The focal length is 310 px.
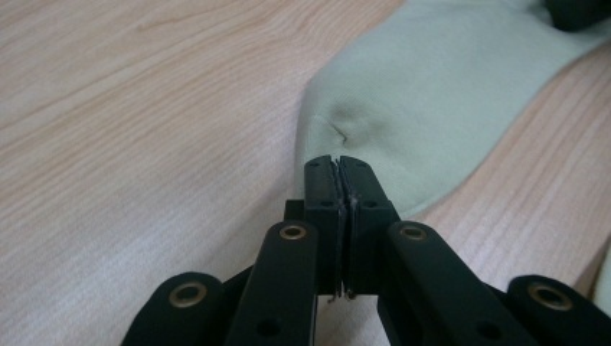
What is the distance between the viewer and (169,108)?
12.5cm

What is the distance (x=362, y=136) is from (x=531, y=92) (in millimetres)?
93

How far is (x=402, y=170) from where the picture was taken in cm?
10.4

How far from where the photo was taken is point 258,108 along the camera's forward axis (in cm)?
12.8

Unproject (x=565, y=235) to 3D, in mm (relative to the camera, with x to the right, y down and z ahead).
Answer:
(97, 23, 116)

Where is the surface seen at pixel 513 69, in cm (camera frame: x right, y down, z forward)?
(9.7, -4.8, 14.4)

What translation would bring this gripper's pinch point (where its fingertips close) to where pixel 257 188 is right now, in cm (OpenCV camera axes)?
(-2.7, -0.2, 0.1)

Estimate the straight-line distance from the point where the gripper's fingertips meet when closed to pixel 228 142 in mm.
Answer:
45

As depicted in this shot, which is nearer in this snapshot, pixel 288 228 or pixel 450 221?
pixel 288 228

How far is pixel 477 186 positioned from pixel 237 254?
94mm

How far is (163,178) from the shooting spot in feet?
0.37

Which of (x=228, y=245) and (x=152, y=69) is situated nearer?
(x=228, y=245)

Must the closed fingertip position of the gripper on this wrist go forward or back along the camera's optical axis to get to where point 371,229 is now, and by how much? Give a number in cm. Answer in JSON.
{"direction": "back", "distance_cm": 3.9}

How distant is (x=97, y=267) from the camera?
0.10 metres

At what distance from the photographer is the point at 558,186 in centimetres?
12.4

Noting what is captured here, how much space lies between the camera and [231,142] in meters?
0.12

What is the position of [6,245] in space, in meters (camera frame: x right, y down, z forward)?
(-0.097, 0.023, 0.101)

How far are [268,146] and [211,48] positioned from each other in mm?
56

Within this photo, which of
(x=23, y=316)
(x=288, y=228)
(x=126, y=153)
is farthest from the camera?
(x=126, y=153)

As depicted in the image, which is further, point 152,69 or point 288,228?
point 152,69

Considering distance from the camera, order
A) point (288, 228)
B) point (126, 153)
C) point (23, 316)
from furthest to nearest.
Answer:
point (126, 153)
point (23, 316)
point (288, 228)

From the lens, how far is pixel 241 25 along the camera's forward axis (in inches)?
5.73

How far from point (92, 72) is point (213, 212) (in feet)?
0.27

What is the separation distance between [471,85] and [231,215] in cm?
11.7

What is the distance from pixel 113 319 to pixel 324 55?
128 millimetres

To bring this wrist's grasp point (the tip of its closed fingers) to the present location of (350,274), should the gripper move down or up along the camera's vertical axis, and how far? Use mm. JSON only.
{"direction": "down", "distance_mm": 17}

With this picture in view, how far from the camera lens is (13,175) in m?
0.11
